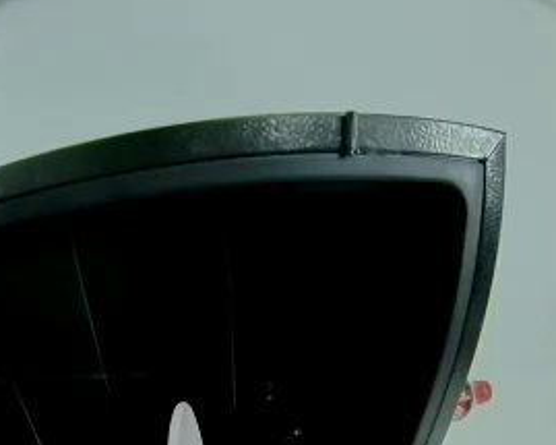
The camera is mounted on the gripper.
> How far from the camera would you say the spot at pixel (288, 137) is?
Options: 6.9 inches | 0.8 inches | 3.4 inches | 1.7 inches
6.9 inches
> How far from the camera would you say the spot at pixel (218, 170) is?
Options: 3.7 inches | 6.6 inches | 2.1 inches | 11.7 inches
6.6 inches
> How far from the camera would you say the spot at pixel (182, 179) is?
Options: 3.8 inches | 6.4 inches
6.4 inches
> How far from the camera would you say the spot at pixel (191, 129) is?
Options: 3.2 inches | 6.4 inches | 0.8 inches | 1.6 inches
6.4 inches
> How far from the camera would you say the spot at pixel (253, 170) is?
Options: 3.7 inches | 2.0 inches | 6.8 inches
6.8 inches
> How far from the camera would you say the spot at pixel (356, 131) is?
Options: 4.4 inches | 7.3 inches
7.3 inches
